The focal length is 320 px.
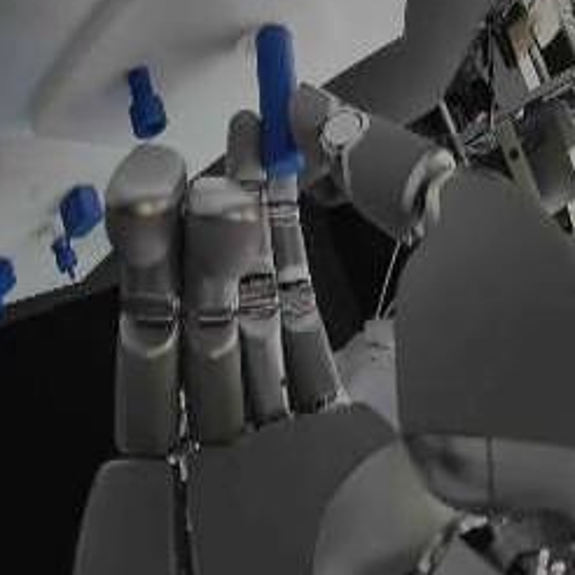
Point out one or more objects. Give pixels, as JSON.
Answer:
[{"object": "slim blue peg", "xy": [276, 97]}]

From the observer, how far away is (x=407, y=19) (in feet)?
0.564

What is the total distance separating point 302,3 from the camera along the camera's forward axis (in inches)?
4.55

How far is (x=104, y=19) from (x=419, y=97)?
1.400ft

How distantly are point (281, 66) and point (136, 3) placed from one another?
0.059m

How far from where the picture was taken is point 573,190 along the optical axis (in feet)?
3.017

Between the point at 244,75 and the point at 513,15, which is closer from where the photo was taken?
the point at 244,75

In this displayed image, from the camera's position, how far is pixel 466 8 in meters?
0.178

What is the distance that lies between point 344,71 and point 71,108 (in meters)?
0.187

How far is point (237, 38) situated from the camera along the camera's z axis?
119 mm

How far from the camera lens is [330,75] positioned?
0.204 meters

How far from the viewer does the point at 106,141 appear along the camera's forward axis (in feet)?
0.446

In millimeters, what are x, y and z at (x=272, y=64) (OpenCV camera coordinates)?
(-8, -71, 114)

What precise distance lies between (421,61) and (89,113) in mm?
291

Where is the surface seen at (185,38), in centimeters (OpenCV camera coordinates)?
(-4.2, -7.3, 10.2)

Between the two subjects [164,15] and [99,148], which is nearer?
[164,15]

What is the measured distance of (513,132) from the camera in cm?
91.4

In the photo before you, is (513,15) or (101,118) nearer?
(101,118)
